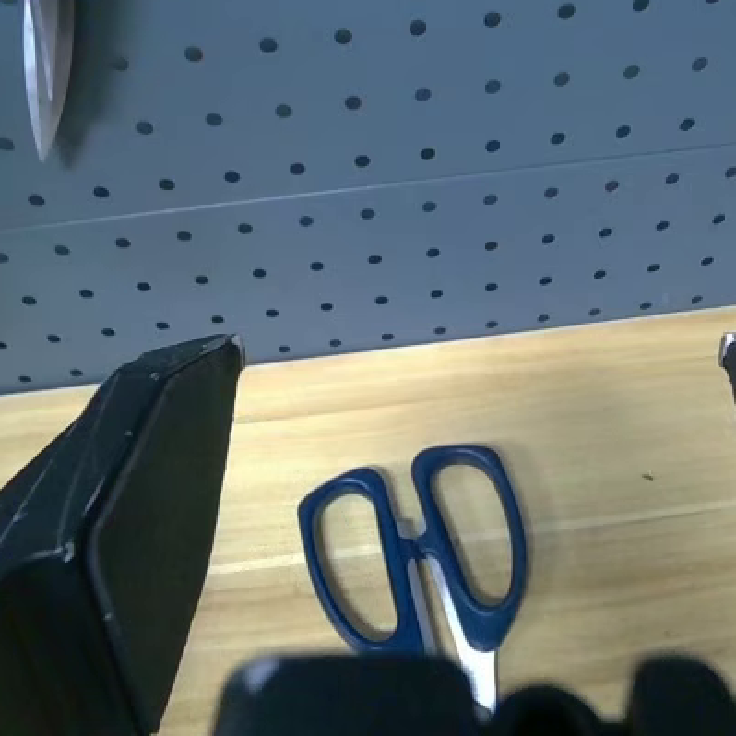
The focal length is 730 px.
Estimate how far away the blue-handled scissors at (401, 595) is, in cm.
25.6
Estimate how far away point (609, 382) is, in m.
0.318
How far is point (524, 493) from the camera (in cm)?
28.5
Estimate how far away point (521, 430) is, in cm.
30.4
